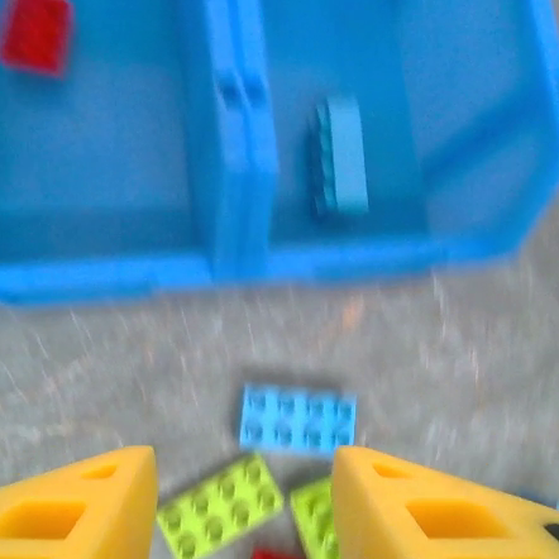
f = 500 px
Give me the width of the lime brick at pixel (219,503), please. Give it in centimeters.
3.4 cm.
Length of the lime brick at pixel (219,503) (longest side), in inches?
2.6 in.
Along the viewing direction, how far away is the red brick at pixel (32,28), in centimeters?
27.9 cm.
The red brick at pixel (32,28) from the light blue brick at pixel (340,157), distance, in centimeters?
19.0 cm.
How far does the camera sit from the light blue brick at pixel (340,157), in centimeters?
28.4 cm.
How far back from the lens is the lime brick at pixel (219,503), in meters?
0.265 m.
